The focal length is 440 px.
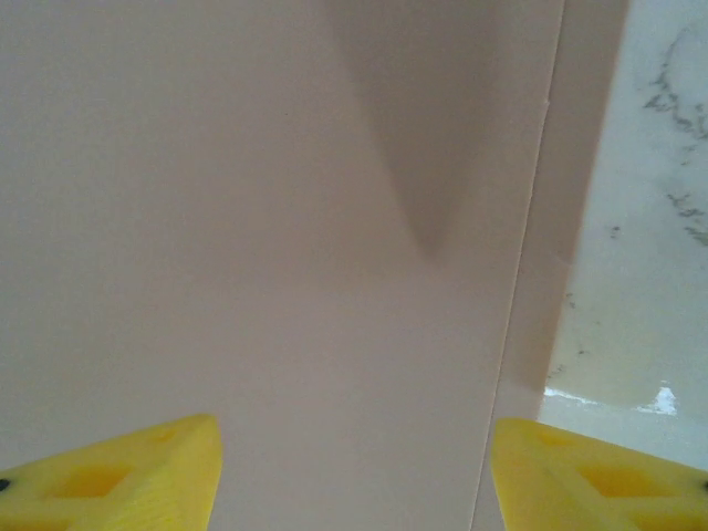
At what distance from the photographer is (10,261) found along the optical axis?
17.9cm

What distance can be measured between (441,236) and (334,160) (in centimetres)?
3.1

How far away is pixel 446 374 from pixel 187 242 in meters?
0.09

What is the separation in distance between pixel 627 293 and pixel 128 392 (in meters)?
0.18

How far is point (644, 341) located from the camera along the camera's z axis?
8.8 centimetres

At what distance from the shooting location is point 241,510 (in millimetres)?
171

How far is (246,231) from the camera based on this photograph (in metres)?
0.12

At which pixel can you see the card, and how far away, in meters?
[277, 221], 0.117 meters

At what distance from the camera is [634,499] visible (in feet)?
0.20

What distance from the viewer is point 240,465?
6.34 inches

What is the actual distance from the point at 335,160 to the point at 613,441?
9.1 cm

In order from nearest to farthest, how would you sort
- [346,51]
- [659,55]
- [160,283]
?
1. [659,55]
2. [346,51]
3. [160,283]

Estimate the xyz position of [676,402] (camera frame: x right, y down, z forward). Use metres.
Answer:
(0.067, 0.028, 0.090)

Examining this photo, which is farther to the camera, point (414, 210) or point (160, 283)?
point (160, 283)

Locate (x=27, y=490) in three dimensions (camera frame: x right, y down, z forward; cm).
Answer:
(-4.7, 3.2, 6.2)

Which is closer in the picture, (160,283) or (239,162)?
(239,162)

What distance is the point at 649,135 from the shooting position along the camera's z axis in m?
0.08

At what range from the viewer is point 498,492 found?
0.09 m
